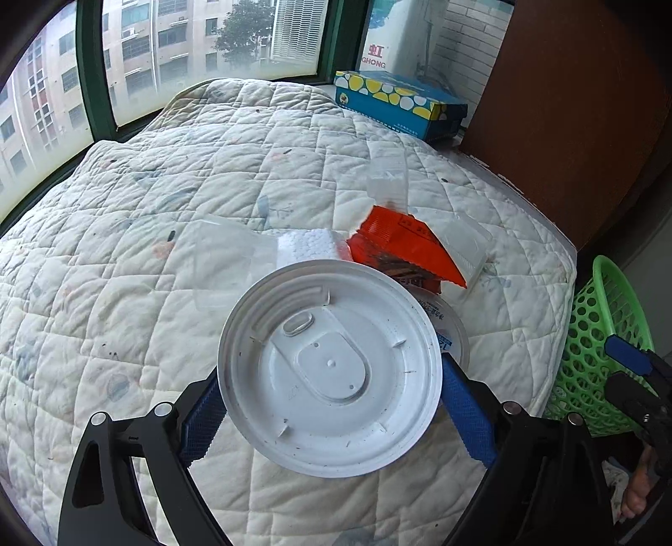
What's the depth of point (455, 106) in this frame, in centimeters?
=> 34.5 centimeters
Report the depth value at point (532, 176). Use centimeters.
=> 32.2 centimeters
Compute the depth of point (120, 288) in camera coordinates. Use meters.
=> 0.168 meters
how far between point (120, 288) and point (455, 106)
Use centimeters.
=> 54.7 centimeters
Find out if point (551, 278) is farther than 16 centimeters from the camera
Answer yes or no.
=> yes
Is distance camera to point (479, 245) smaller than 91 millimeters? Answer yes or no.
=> no
